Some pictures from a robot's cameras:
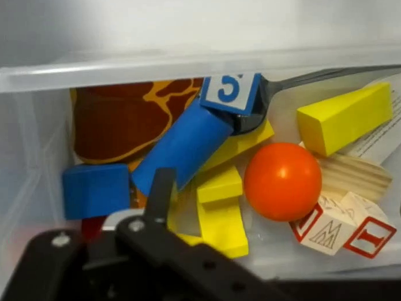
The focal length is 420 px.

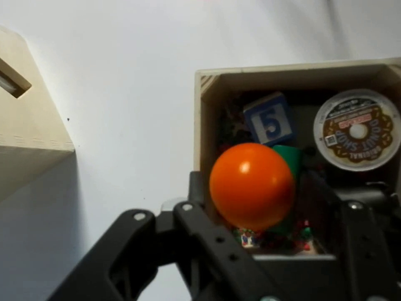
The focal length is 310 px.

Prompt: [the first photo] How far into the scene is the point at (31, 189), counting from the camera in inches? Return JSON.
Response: {"answer_in": 8.1}

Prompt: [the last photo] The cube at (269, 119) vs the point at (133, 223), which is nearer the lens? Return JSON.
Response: {"answer": "point at (133, 223)"}

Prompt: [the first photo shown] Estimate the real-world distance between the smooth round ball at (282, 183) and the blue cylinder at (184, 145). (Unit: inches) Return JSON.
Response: {"answer_in": 2.7}

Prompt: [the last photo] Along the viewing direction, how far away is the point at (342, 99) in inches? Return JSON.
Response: {"answer_in": 7.3}

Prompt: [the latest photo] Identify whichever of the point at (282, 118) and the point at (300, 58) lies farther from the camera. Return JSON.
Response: {"answer": "point at (300, 58)"}

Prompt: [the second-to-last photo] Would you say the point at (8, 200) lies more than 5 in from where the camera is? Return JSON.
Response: {"answer": true}

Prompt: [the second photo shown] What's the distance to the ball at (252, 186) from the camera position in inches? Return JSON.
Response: {"answer_in": 6.4}

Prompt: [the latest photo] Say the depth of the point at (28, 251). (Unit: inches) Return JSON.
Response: {"answer_in": 12.0}

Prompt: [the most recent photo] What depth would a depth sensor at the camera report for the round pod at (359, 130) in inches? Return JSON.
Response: {"answer_in": 7.2}

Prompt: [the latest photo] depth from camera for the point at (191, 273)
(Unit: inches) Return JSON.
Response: {"answer_in": 4.5}

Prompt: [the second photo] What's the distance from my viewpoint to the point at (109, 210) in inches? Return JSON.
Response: {"answer_in": 11.2}

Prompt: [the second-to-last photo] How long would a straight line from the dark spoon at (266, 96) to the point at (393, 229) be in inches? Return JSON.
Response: {"answer_in": 5.3}

